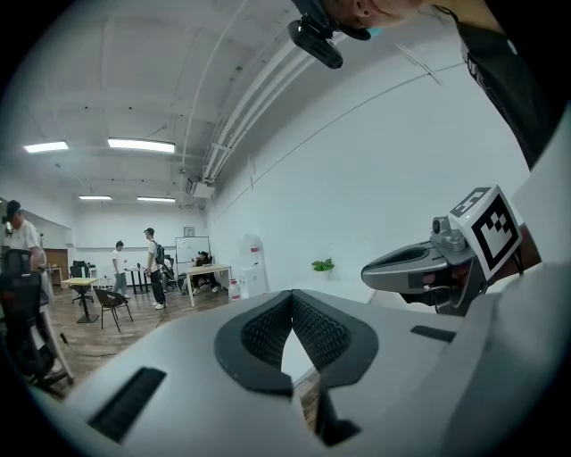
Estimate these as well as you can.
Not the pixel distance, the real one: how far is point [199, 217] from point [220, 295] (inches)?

127.9 in

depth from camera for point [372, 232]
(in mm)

859 mm

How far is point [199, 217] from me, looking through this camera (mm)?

4585 mm

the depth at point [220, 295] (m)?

2.696 m

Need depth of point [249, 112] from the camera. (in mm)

1323 mm

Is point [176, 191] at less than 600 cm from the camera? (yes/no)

yes

